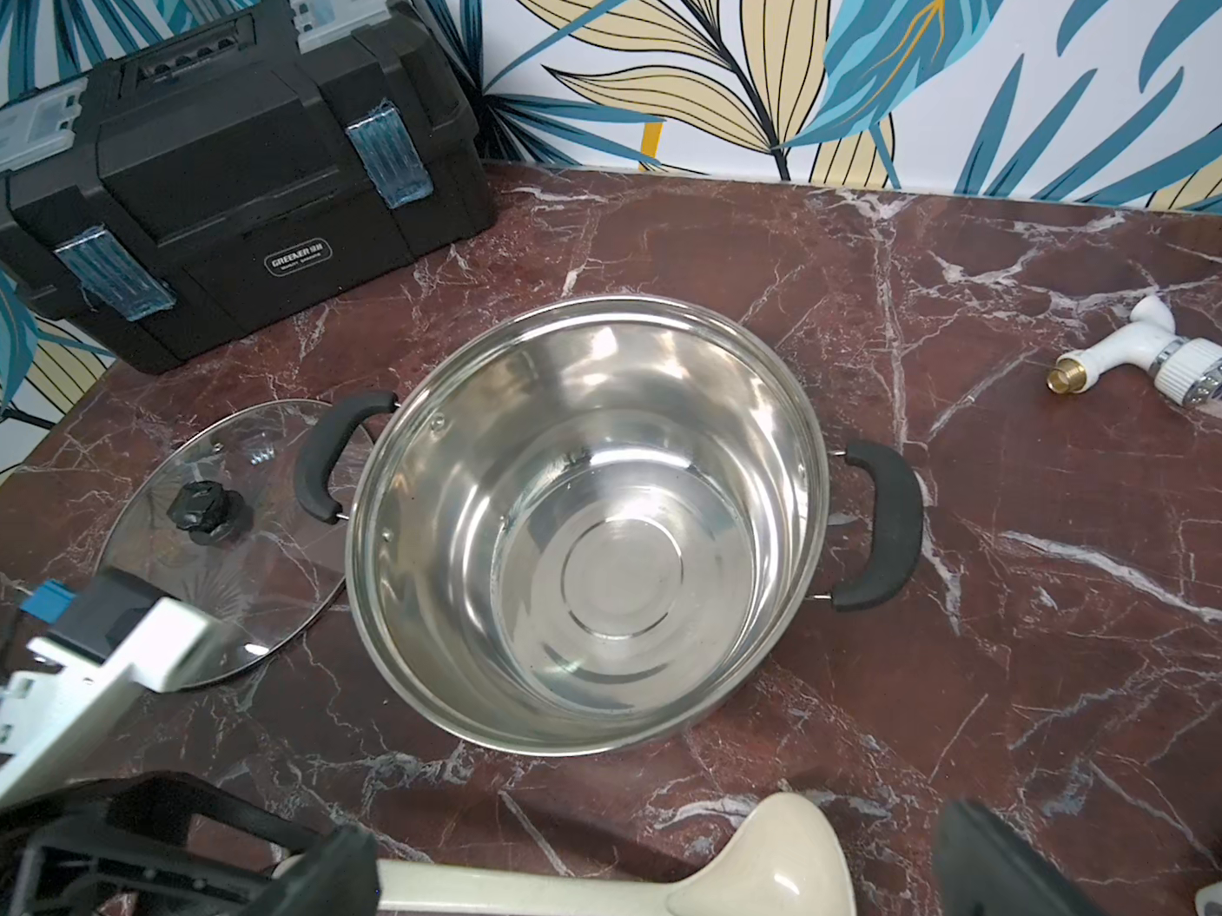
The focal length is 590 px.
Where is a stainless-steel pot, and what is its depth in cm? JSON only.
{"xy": [589, 519], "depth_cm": 43.7}
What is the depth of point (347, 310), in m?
0.602
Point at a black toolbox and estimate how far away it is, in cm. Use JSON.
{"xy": [253, 165], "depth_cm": 49.7}
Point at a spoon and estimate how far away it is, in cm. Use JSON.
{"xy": [762, 906], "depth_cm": 29.7}
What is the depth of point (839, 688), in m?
0.356
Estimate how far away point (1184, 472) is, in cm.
38.6
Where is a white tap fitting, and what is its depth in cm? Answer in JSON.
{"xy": [1191, 367], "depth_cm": 38.5}
